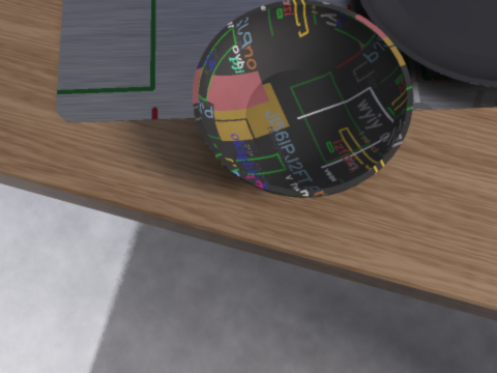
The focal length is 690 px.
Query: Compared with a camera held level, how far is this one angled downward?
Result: around 69°
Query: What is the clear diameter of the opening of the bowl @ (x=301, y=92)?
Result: around 13.5 centimeters
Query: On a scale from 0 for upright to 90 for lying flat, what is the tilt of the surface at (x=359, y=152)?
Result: around 55°
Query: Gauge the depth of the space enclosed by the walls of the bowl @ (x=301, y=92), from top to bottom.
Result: around 3.3 centimeters
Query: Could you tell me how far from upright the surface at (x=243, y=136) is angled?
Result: around 61°
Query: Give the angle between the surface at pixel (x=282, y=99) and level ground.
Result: around 0°
